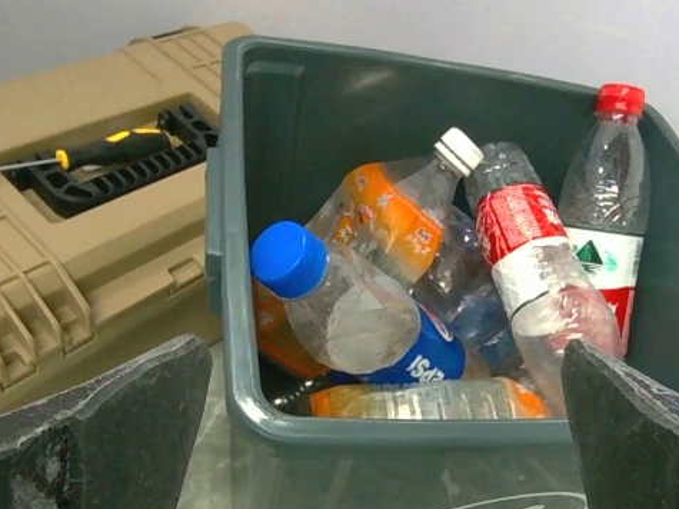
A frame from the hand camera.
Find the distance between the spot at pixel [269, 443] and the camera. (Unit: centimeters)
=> ~22 cm.
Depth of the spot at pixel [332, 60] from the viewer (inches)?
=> ~16 in.
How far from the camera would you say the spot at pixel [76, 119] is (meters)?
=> ~0.49 m.
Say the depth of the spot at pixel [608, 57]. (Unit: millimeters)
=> ~682 mm.
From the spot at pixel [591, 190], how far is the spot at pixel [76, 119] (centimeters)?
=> ~38 cm.
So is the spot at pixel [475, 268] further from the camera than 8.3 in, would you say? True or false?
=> True.
